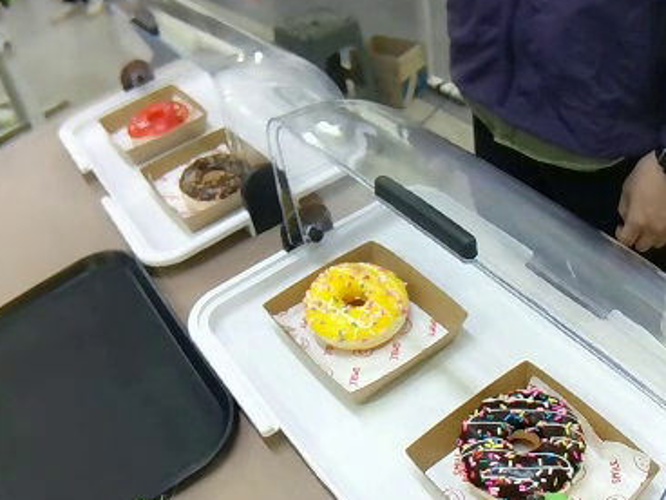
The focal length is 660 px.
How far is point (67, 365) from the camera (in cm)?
61.2
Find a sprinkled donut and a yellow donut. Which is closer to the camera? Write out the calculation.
Sprinkled donut: pixel (523, 441), depth ≈ 45.8 cm
Yellow donut: pixel (353, 301), depth ≈ 58.9 cm
Depths: 45.8 < 58.9
Answer: sprinkled donut
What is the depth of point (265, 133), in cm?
58.2
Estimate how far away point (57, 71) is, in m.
2.814
